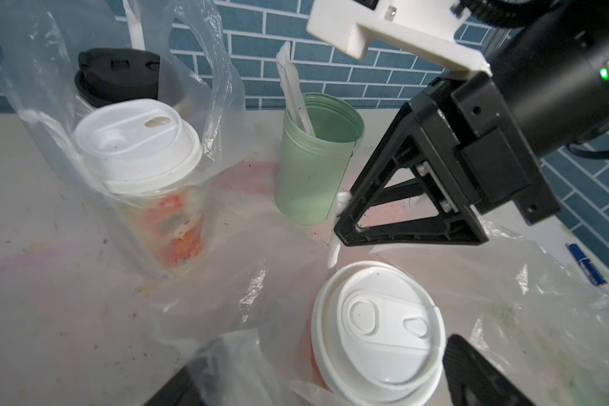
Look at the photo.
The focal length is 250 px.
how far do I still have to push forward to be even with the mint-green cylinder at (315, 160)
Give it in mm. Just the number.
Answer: 243
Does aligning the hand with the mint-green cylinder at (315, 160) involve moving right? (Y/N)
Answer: N
